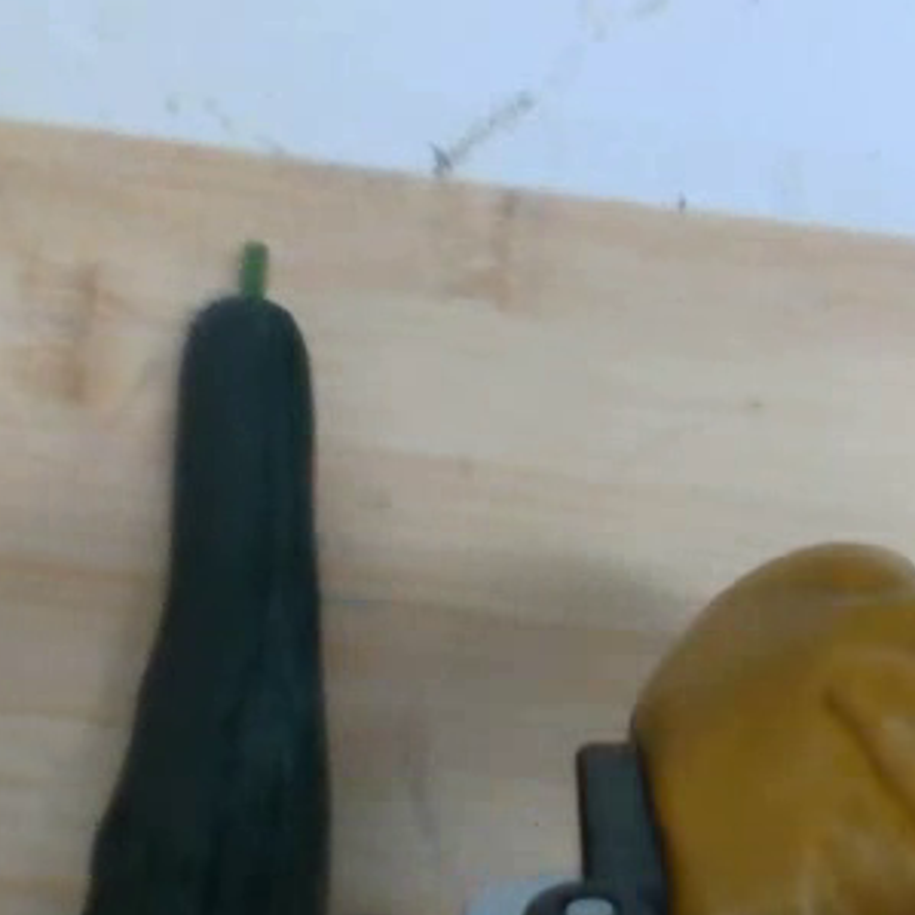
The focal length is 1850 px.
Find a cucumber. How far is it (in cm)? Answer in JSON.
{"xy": [209, 858], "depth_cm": 24.7}
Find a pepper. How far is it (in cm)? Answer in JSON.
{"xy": [849, 739], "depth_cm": 18.0}
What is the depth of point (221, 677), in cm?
25.8
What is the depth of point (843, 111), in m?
0.323
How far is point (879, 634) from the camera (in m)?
0.188
